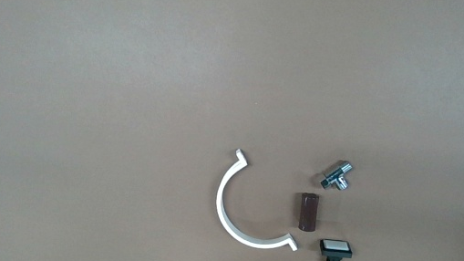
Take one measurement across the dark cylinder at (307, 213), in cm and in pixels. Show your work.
Physical size ≈ 6.4 cm
Edges: (306, 231), (310, 194)
Size in the image = √((310 - 306)² + (231 - 194)²) = 37 px
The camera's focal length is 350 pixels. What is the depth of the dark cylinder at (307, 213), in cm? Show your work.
Depth = focal length × physical size / size in the image = 350 × 6.4 / 37 = 60.5 cm
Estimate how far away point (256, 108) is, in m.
0.593
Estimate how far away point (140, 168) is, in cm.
62.6
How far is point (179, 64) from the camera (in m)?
0.589
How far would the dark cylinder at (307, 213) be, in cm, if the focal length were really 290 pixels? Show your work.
Depth = focal length × physical size / size in the image = 290 × 6.4 / 37 = 50.2 cm
